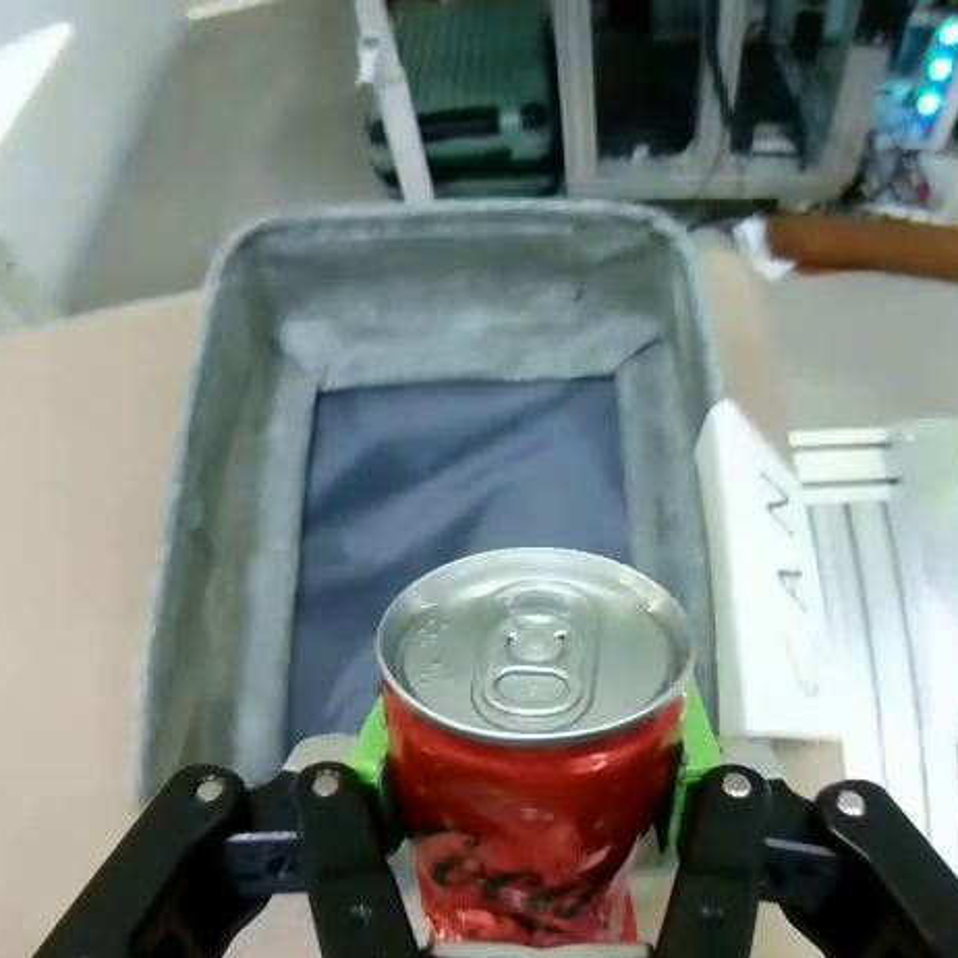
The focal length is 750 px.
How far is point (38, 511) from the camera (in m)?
0.412
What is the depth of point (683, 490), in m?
0.350
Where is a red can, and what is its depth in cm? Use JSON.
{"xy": [536, 664], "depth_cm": 12.0}
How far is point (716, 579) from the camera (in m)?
0.284
